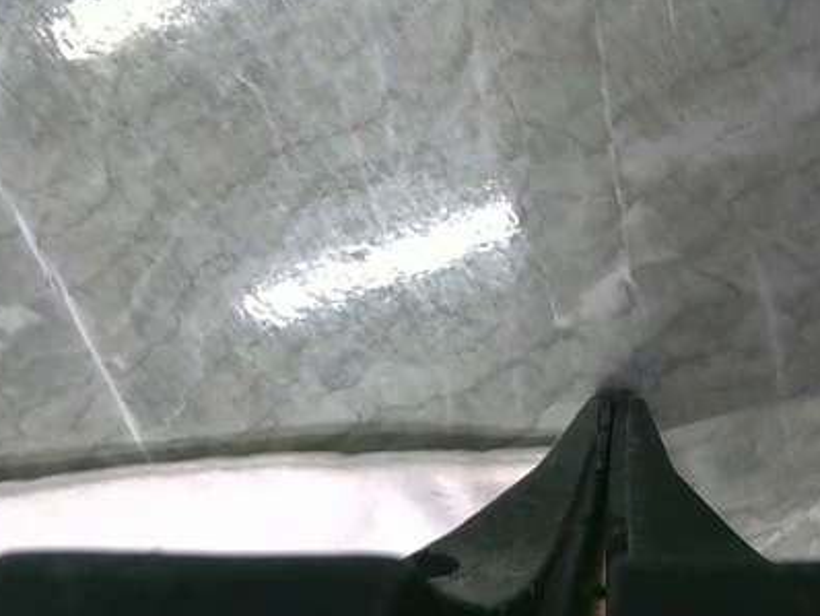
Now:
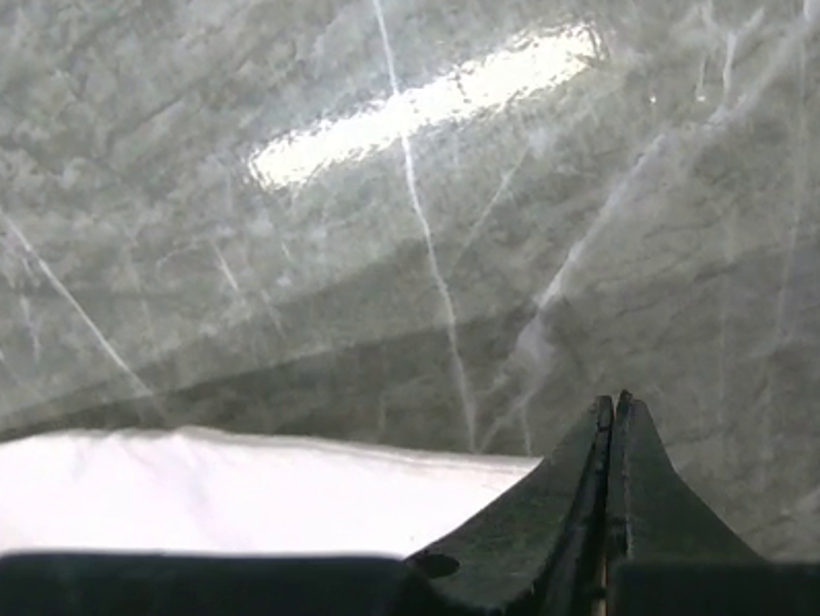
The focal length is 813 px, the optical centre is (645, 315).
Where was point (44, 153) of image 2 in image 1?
out of view
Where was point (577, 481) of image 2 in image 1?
on the gripper
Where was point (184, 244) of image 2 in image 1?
out of view
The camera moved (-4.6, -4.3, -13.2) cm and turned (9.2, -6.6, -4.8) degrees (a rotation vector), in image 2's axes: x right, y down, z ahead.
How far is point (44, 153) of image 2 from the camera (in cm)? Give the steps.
Same point in image 1: out of view, so can't triangulate
Estimated depth ≈ 26.4 cm
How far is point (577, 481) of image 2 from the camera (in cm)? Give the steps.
Same point in image 1: it moves with the camera, so can't triangulate
Estimated depth ≈ 10.1 cm
